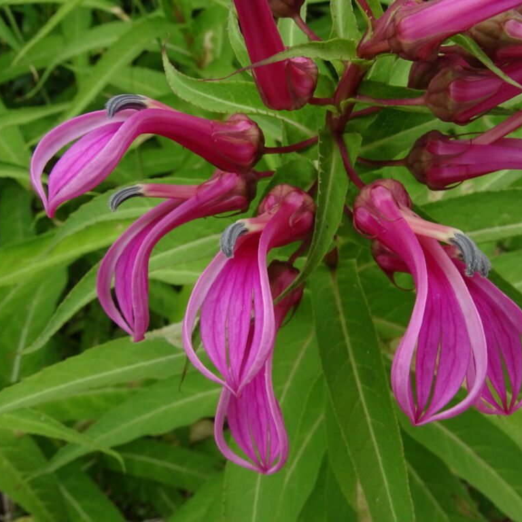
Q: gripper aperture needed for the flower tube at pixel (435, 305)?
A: Approximately 1.3 cm
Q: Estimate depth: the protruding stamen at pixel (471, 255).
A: Approximately 14.7 cm
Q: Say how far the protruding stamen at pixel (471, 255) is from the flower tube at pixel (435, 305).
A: Approximately 0.9 cm
